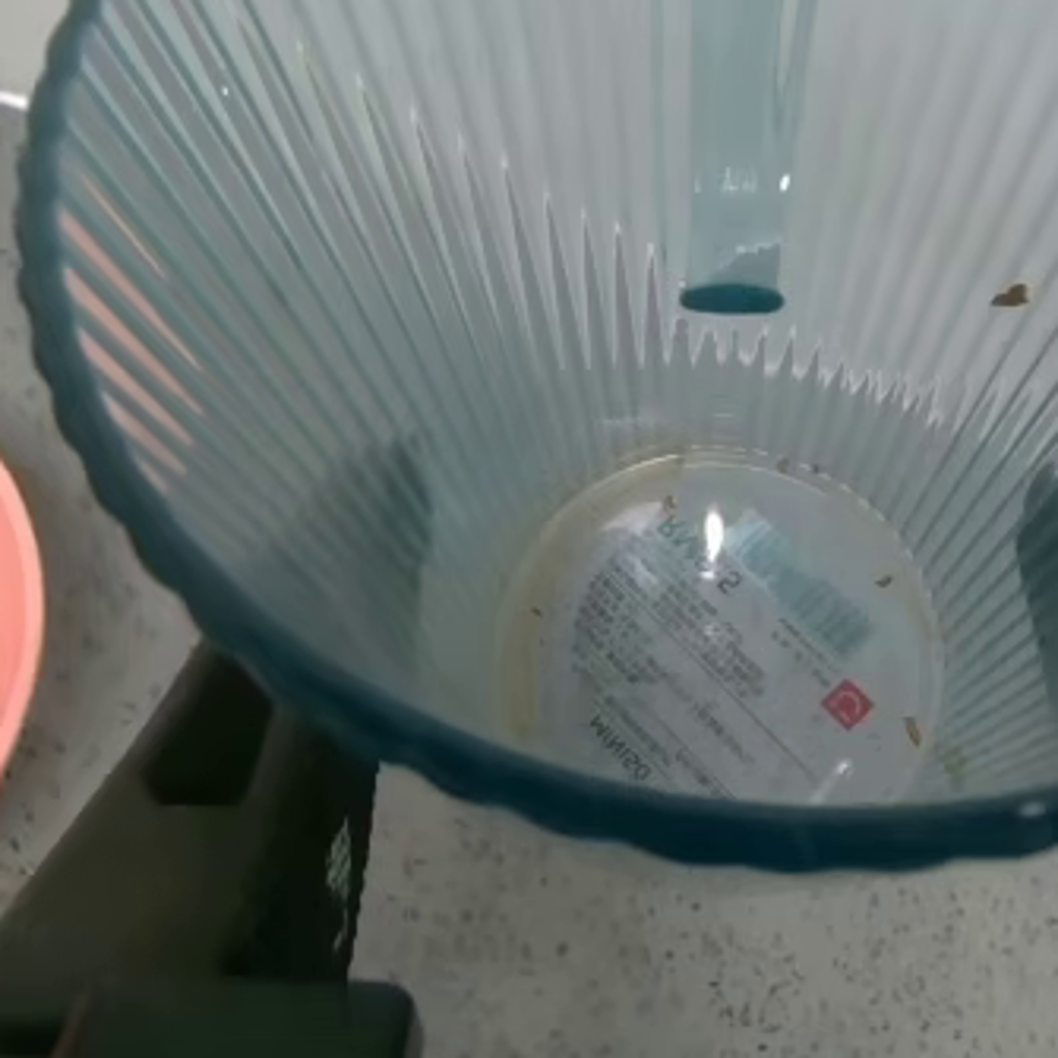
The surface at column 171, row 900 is 180 millimeters above the counter.
